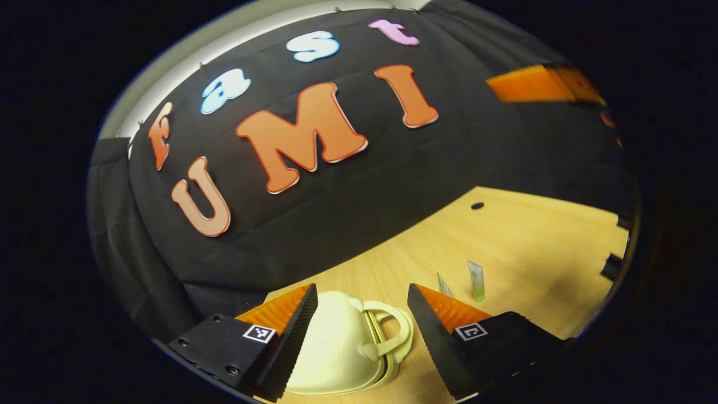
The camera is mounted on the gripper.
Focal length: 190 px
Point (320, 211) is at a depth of 0.644 m.
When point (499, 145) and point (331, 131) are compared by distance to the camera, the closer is point (331, 131).
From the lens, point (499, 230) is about 0.423 m away.
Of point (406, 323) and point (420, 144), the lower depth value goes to point (406, 323).
